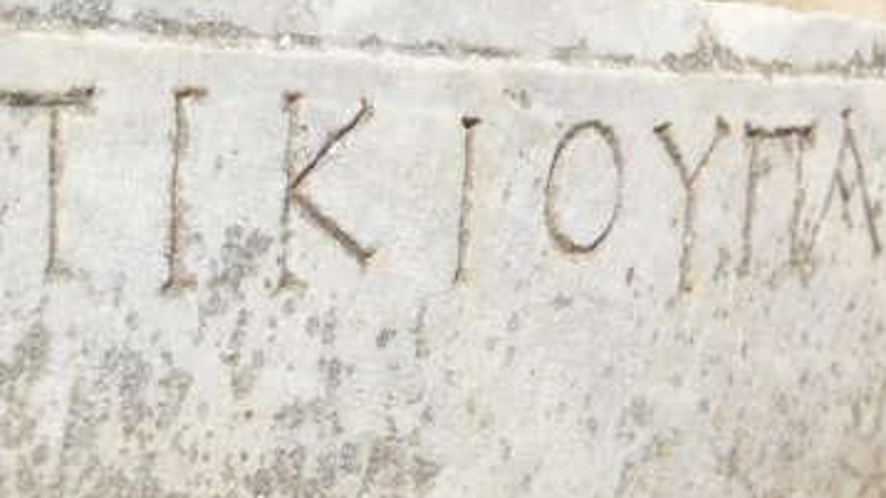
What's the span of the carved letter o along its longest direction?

Probably 5.5 cm.

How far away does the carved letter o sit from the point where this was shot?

Depth: 92.6 cm.

